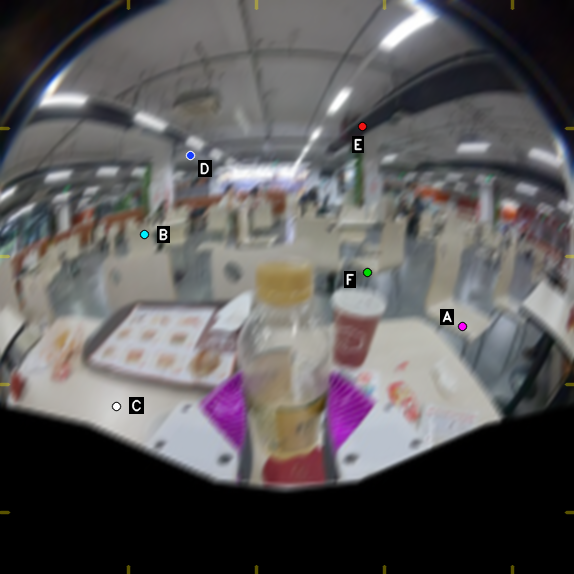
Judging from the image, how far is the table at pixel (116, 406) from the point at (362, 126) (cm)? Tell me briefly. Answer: Around 621 centimeters.
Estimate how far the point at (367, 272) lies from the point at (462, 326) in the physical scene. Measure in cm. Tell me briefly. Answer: Roughly 94 centimeters.
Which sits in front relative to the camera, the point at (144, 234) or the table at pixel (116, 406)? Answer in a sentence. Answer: I'd say the table at pixel (116, 406).
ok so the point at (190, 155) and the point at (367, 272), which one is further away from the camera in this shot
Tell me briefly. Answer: The point at (190, 155), I'd say.
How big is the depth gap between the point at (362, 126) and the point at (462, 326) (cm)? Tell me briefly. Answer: By about 336 centimeters.
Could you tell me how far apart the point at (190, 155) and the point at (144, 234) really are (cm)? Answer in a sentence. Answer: That's roughly 622 centimeters.
